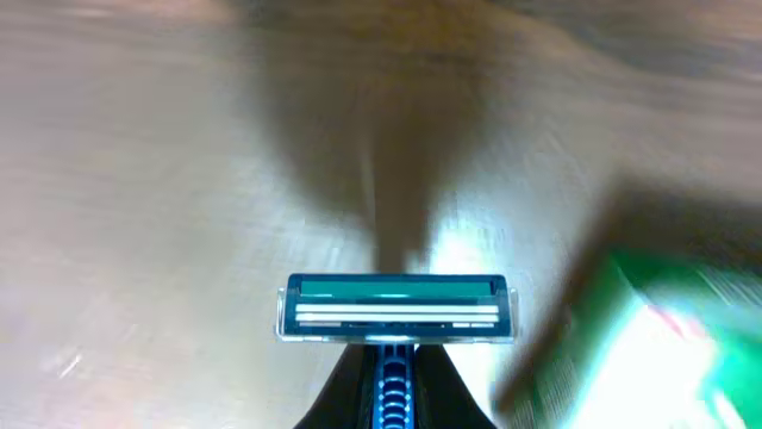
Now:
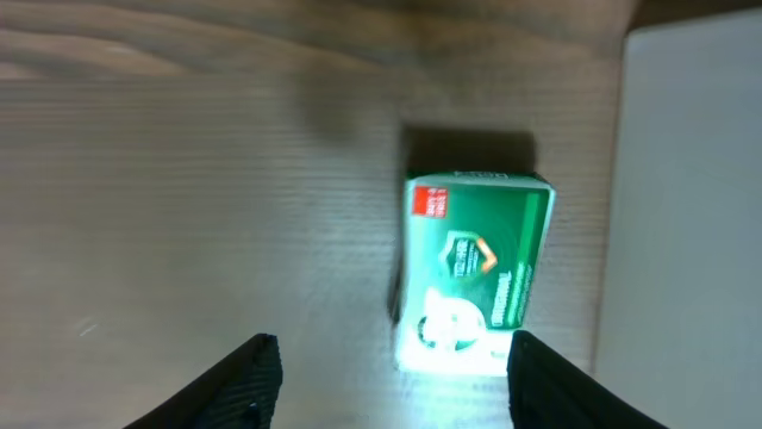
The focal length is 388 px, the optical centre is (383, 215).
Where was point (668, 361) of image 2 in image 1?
out of view
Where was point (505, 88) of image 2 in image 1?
out of view
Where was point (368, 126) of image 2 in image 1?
[553, 154]
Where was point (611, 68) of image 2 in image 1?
out of view
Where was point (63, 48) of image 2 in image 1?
out of view
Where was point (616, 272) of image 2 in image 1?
out of view
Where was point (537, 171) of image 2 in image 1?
out of view
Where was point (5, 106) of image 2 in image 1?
out of view
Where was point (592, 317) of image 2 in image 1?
out of view
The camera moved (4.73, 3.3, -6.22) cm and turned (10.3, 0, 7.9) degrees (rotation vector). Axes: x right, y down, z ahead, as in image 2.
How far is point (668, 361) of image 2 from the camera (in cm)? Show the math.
In image 1: out of view, so can't triangulate
Estimated depth ≈ 19.8 cm
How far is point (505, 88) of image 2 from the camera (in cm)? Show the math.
In image 1: out of view, so can't triangulate
Estimated depth ≈ 15.4 cm
